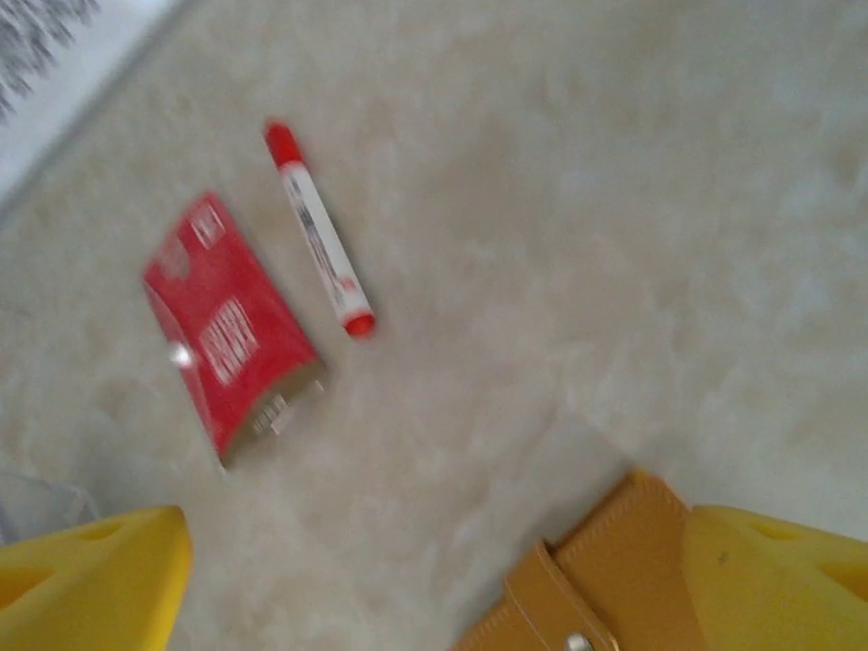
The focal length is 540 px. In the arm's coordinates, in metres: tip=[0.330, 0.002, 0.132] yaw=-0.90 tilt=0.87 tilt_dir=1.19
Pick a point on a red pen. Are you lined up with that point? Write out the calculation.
Red pen: at (319, 231)
Going straight down, the gripper lands at: (599, 505)
Offset right in the image: about -0.122 m
Offset up in the image: about 0.130 m
Image right, in the arm's axes = (cos(yaw), sin(yaw)) = (cos(-0.90), sin(-0.90)) = (0.622, -0.783)
Image up, in the arm's axes = (-sin(yaw), cos(yaw)) = (0.783, 0.622)
Move = offset right * image right + offset up * image up = -0.122 * (0.622, -0.783) + 0.130 * (0.783, 0.622) = (0.026, 0.176) m
Target = tip + move = (0.330, 0.002) + (0.026, 0.176) = (0.356, 0.178) m
Length of the move = sqrt(0.026^2 + 0.176^2) = 0.178 m
Lined up (within 0.02 m)? 0.178 >= 0.02, so no
